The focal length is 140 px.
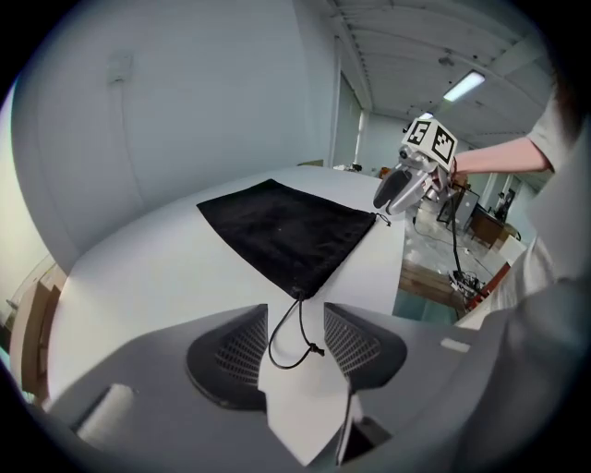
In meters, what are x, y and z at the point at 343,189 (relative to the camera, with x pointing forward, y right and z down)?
(0.433, 0.162, -0.151)

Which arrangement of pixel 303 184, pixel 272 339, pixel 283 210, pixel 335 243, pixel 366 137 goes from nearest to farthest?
pixel 272 339, pixel 335 243, pixel 283 210, pixel 303 184, pixel 366 137

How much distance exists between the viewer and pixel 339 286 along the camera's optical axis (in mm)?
153

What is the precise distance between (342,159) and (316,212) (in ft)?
11.117

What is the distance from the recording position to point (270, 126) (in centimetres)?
70.7

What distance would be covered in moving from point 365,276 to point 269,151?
88.8 cm

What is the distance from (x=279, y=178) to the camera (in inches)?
21.13

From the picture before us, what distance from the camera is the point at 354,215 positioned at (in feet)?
0.894

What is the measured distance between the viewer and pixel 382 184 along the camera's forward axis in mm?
263

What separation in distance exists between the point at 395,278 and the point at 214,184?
2.319ft

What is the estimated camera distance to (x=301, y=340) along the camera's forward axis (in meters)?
0.107

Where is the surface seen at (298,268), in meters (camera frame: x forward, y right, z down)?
(0.163, 0.005, 0.039)

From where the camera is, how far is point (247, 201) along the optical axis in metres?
0.330

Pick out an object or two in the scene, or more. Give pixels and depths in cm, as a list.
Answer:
- bag (283, 235): 22.2 cm

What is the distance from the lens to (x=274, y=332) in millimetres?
113

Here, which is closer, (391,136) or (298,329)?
(298,329)

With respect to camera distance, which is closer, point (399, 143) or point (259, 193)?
point (259, 193)

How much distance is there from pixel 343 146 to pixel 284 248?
3510 mm
